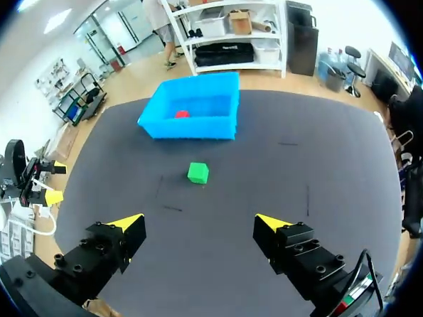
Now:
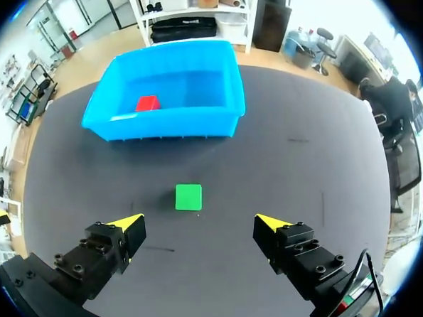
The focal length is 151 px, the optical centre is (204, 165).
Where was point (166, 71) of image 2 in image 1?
[197, 94]
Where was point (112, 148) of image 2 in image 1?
[155, 143]
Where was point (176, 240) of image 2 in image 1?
[184, 202]
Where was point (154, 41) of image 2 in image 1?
[198, 65]
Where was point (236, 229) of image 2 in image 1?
[227, 200]
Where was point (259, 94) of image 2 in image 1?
[261, 110]
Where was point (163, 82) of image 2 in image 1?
[195, 102]
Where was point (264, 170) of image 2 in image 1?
[255, 162]
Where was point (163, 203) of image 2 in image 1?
[182, 177]
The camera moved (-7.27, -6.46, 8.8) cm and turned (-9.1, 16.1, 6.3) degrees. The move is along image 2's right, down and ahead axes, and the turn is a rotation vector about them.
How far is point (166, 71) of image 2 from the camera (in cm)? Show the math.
Same point in image 1: (197, 94)
Lens distortion: too large to triangulate
Estimated depth: about 25.3 cm
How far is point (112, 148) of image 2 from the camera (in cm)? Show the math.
Same point in image 1: (155, 143)
Lens distortion: too large to triangulate
Estimated depth: about 22.3 cm
